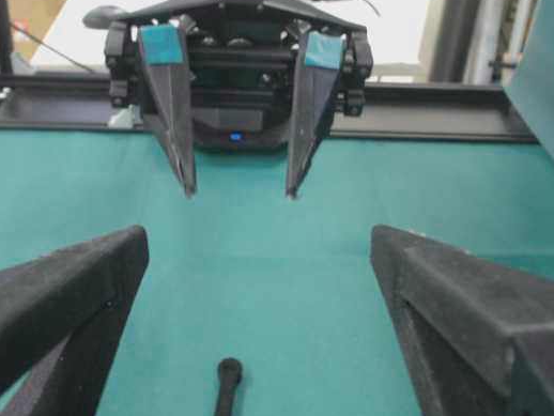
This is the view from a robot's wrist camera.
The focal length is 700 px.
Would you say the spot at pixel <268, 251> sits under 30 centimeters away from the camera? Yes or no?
no

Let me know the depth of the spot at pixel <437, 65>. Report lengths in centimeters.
Roughly 232.3 centimeters.

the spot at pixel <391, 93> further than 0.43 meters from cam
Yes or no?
yes

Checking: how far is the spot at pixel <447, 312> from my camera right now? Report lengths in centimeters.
11.3 centimeters.

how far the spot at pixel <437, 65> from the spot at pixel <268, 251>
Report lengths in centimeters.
They're about 184.9 centimeters apart.

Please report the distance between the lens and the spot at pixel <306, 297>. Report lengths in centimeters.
Roughly 57.3 centimeters from the viewpoint.

